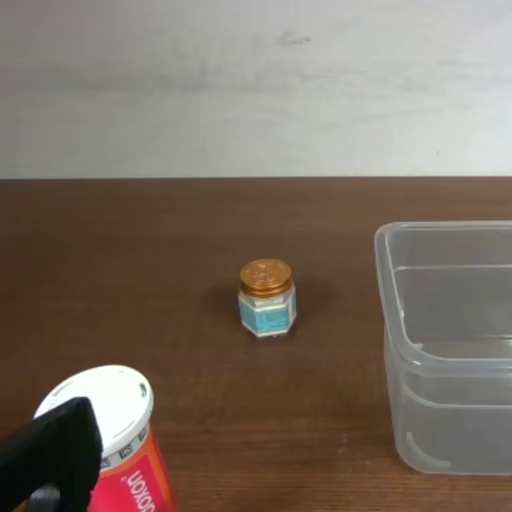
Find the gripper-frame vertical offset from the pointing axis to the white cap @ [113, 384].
0.041 m down

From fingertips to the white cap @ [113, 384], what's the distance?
0.102 m

